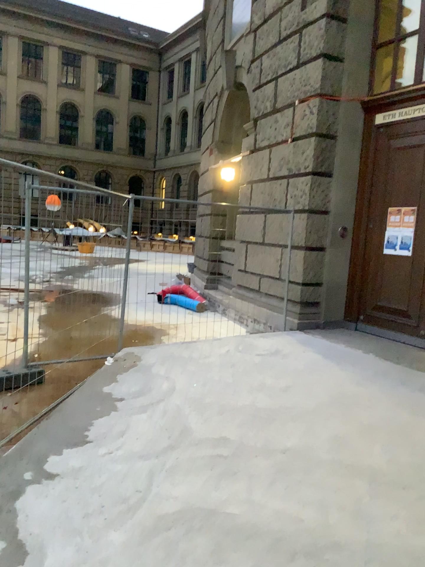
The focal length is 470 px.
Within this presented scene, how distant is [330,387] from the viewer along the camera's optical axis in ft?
13.8

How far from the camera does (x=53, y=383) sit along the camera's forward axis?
3.95 m

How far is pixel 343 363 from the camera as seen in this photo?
4.88m

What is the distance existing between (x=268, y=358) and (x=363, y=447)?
188 cm

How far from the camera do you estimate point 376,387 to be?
14.0ft

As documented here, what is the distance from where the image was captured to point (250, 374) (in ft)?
14.7

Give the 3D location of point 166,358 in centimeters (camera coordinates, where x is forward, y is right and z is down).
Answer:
(484, -47, 84)

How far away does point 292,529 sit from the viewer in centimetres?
231

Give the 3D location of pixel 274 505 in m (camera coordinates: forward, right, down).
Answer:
(2.48, 0.33, 1.20)

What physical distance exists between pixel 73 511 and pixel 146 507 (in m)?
0.36

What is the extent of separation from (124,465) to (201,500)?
0.57 meters

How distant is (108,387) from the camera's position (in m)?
3.99

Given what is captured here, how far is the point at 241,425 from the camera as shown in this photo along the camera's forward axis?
341 centimetres

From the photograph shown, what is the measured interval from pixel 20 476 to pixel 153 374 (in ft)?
6.01

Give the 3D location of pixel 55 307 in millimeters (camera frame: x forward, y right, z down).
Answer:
(3758, -1249, 244)

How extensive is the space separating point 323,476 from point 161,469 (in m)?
0.96

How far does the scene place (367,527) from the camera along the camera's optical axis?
2.36m
